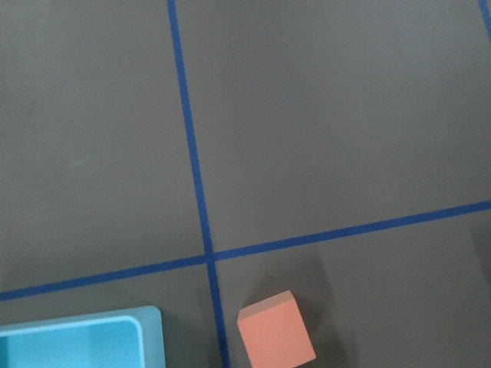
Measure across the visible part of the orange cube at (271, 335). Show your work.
Physical size ≈ 6.2 cm
Opposite edges: (245, 345), (304, 324)
Apparent size = sqrt((304 - 245)^2 + (345 - 324)^2) = 63 px
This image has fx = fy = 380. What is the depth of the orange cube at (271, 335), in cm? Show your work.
Distance from the camera = focal length * physical size / apparent size = 380 * 6.2 / 63 = 37.4 cm
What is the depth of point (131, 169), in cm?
46.2
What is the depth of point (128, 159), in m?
0.464
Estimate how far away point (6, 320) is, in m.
0.435
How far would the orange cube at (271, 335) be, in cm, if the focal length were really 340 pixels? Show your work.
Distance from the camera = focal length * physical size / apparent size = 340 * 6.2 / 63 = 33.5 cm
